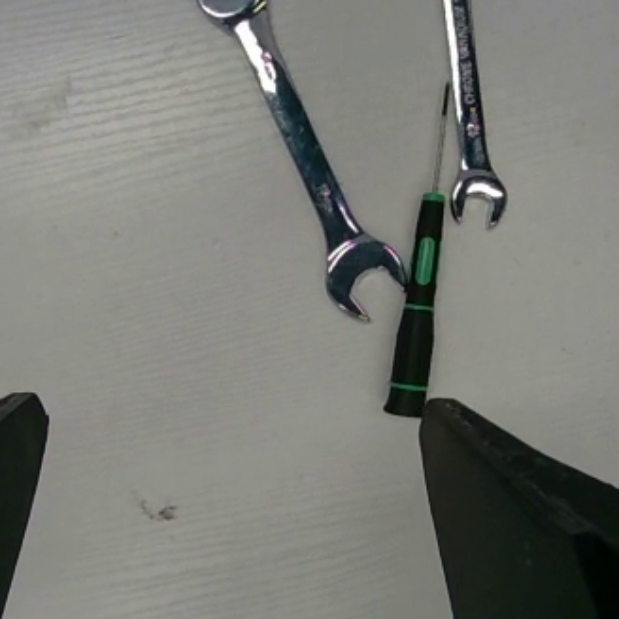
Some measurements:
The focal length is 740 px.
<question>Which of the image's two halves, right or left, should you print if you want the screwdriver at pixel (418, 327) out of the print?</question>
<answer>Left.</answer>
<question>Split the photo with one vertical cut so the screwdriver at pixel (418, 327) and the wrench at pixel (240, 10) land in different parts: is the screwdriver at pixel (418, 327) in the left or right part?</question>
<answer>Right.</answer>
